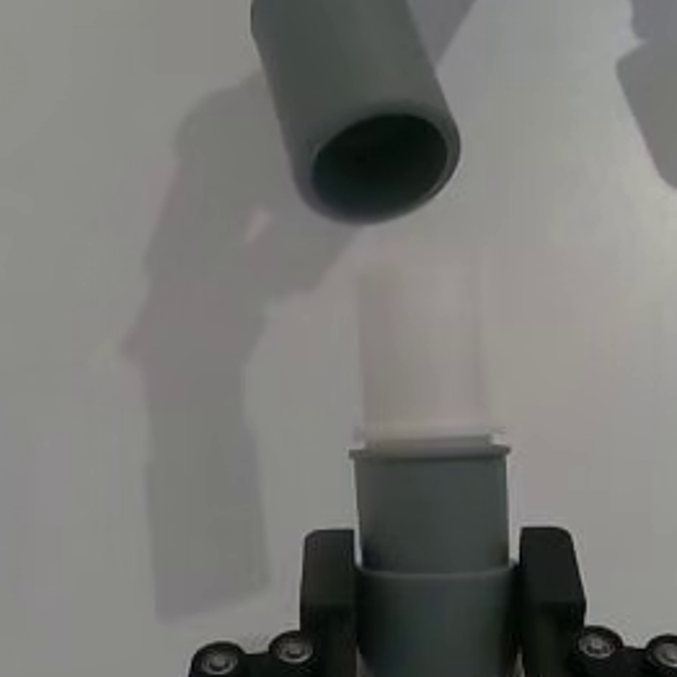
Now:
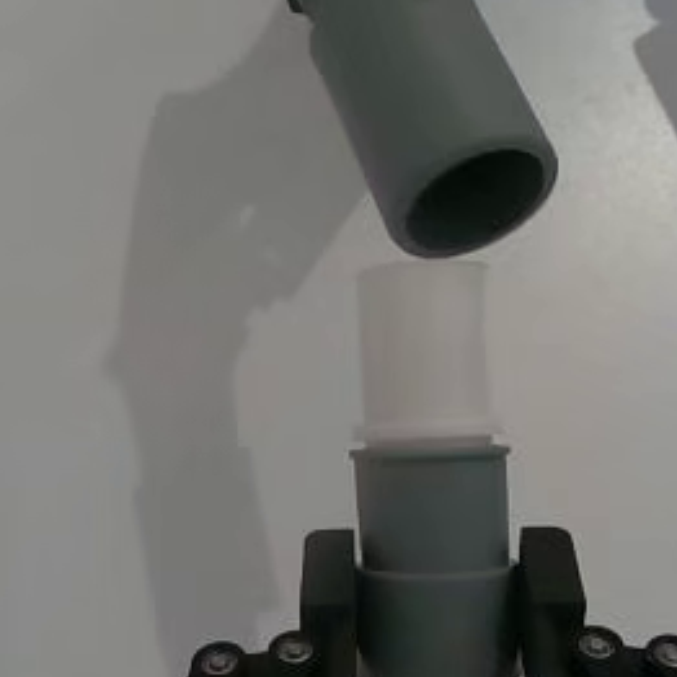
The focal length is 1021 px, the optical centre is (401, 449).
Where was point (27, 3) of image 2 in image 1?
[67, 38]
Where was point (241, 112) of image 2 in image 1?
[265, 130]
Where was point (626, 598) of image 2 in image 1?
[644, 591]
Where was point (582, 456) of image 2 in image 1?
[598, 452]
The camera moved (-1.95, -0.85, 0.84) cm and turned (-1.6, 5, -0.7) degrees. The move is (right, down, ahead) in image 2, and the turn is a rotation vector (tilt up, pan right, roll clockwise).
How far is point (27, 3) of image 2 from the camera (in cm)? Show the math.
Match in image 1: (67, 38)
Lens distortion: small
With the camera's turn undone = (67, 38) rotated by (1.6, -5, 0.7) degrees = (-34, -15)
Disparity in x = -34 - 27 = -61 px
Pixels from centre = -34 - 401 = -435 px
Depth = (focal length * move right - pixels from centre * move ahead) / disparity = (1021 * (-1.95) - (-435) * 0.84) / (-61) = (-1990.95 - (-365.4)) / (-61) = -1625.55 / (-61) = 26.6 cm
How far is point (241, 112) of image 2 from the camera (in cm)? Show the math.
Match in image 1: (265, 130)
Lens distortion: small
With the camera's turn undone = (265, 130) rotated by (1.6, -5, 0.7) degrees = (176, 91)
Disparity in x = 176 - 241 = -65 px
Pixels from centre = 176 - 401 = -225 px
Depth = (focal length * move right - pixels from centre * move ahead) / disparity = (1021 * (-1.95) - (-225) * 0.84) / (-65) = (-1990.95 - (-189)) / (-65) = -1801.95 / (-65) = 27.7 cm
